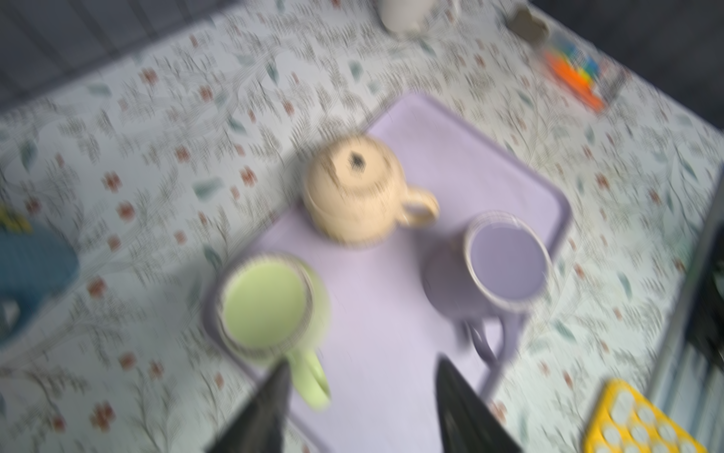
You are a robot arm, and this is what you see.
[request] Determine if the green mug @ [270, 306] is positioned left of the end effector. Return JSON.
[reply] {"answer": true}
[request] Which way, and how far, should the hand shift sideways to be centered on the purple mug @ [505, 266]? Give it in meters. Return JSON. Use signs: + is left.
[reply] {"left_m": -0.118}
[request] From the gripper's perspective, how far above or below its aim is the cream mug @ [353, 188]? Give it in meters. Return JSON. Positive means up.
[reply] {"up_m": 0.021}
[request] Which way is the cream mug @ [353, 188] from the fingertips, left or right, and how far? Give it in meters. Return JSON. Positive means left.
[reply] {"left_m": 0.005}
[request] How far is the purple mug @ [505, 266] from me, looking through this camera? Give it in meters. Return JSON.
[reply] {"answer_m": 0.206}
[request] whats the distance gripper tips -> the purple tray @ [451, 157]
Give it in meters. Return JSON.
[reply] {"answer_m": 0.307}
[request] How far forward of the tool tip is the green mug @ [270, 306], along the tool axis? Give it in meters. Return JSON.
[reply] {"answer_m": 0.061}
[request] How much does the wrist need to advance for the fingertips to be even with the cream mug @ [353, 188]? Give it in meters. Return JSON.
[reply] {"answer_m": 0.138}
